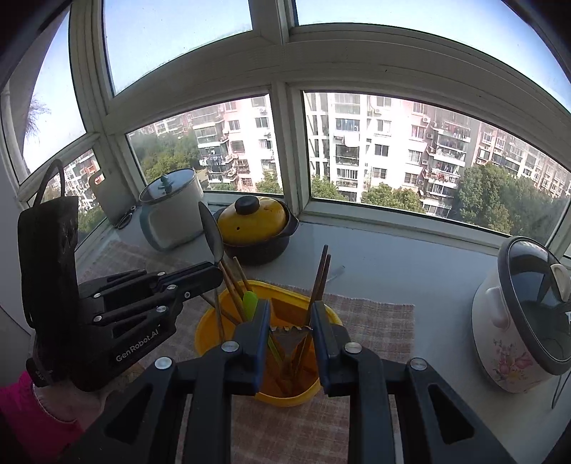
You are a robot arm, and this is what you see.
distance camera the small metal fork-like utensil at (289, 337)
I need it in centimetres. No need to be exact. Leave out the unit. 14
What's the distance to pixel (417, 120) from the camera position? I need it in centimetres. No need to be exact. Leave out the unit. 33
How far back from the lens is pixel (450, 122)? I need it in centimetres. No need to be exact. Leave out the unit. 30
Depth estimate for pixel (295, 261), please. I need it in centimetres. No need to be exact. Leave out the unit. 46
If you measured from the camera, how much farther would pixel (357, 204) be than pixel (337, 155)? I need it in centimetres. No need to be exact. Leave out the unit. 7
